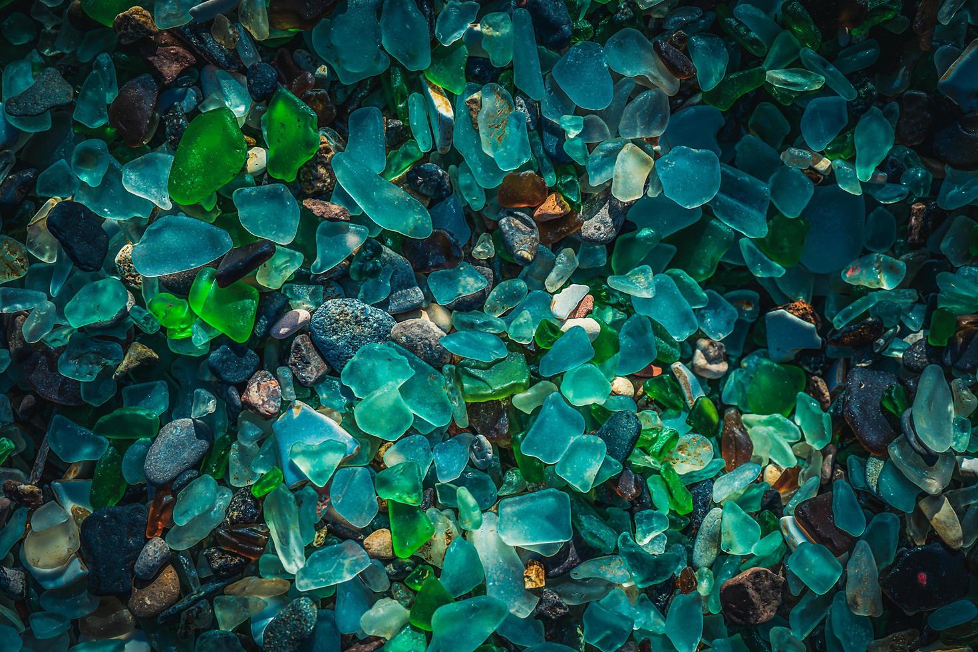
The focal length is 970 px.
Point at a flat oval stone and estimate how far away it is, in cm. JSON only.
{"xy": [347, 328], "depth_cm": 21.3}
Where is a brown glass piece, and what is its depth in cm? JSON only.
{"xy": [823, 523], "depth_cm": 22.1}
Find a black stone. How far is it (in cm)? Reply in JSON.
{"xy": [112, 547], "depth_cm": 21.0}
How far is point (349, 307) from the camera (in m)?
0.214
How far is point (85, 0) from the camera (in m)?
0.214
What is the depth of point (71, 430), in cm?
21.6
